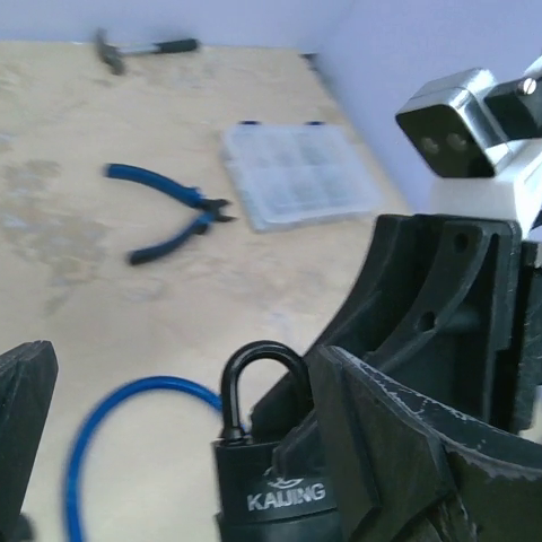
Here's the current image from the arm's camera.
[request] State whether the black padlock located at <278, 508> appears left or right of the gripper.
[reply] The black padlock located at <278, 508> is positioned to the gripper's right.
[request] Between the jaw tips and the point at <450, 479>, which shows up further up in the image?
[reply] In the image, the jaw tips appear further up.
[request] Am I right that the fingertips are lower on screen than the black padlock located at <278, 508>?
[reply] No.
